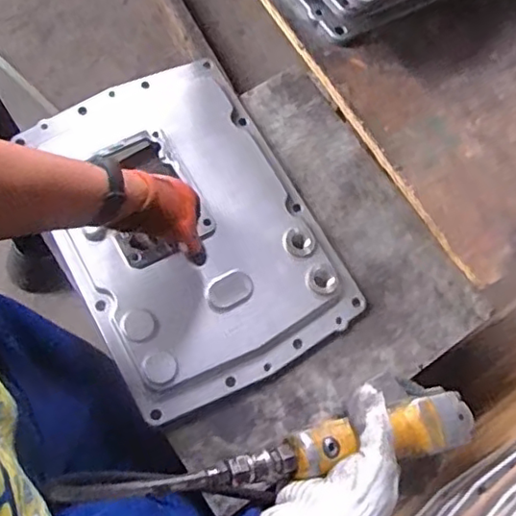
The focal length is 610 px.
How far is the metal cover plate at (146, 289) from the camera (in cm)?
71.4
